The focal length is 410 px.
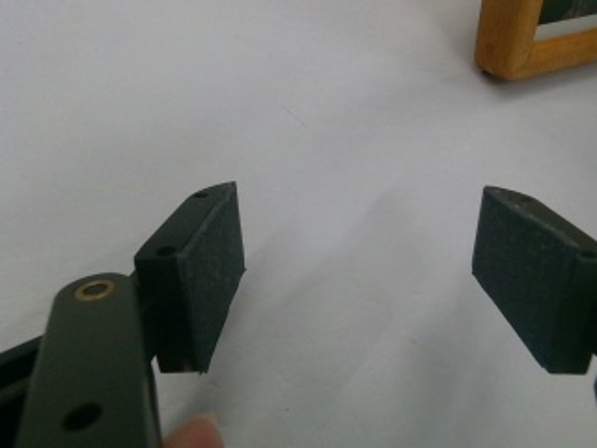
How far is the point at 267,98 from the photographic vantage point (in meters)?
0.155

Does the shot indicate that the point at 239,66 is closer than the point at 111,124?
No

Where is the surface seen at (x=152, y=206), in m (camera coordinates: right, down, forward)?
(-0.044, -0.005, 0.127)

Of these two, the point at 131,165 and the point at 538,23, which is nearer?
the point at 131,165

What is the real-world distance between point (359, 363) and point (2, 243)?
0.339ft

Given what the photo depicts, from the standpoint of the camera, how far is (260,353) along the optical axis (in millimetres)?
109

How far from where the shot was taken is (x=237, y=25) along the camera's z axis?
17.4cm

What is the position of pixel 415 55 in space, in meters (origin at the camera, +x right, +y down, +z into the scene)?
(0.053, -0.076, 0.177)

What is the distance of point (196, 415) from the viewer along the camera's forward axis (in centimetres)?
10.0

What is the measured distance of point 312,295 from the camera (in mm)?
118

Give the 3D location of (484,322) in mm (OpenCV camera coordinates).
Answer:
(56, 30, 118)

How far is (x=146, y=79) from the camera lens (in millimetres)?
153

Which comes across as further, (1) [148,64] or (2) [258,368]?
(1) [148,64]

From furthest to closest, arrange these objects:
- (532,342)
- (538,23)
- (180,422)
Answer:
1. (538,23)
2. (180,422)
3. (532,342)

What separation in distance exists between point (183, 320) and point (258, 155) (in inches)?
3.14

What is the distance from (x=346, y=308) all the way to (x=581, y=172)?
0.373 feet

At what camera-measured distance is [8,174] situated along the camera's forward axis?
0.420 ft

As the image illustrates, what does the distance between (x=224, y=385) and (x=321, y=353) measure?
2.6 cm

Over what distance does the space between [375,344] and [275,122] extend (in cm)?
8.6

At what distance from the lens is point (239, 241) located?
0.100 m

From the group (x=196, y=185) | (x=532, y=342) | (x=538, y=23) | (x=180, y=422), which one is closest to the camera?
(x=532, y=342)

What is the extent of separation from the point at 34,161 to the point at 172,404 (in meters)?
0.087

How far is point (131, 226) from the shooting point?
123mm
